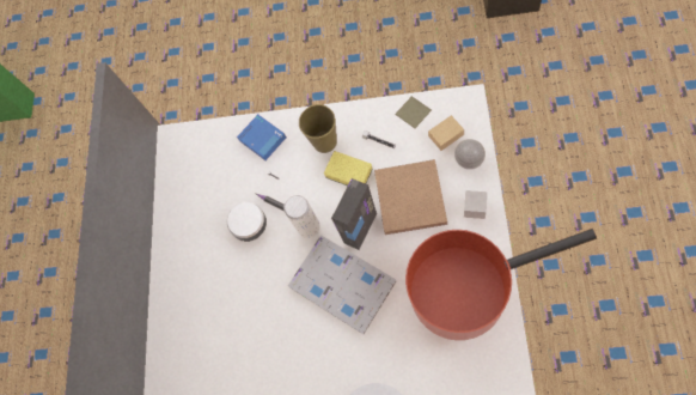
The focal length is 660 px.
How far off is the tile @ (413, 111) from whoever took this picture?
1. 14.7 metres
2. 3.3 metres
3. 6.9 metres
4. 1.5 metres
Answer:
4
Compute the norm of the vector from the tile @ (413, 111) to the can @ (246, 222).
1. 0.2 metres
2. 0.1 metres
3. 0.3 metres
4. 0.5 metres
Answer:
4
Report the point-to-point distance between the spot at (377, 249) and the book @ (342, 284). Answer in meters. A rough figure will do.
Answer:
0.1 metres
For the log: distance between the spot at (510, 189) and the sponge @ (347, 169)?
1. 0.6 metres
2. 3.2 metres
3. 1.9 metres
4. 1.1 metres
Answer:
4
